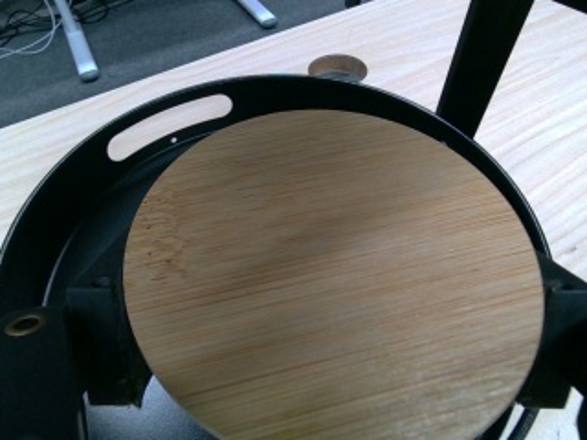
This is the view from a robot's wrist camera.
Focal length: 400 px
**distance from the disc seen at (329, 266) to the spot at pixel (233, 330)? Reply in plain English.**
Somewhere around 2.0 centimeters.

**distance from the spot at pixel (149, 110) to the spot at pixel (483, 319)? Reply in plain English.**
Somewhere around 23.5 centimeters.

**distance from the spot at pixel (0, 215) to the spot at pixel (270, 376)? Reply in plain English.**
Somewhere around 26.5 centimeters.

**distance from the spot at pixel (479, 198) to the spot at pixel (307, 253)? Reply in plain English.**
Somewhere around 3.7 centimeters.

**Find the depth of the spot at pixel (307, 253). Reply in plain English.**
Its depth is about 7.3 centimeters.

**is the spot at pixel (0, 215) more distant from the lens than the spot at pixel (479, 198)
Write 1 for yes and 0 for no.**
1

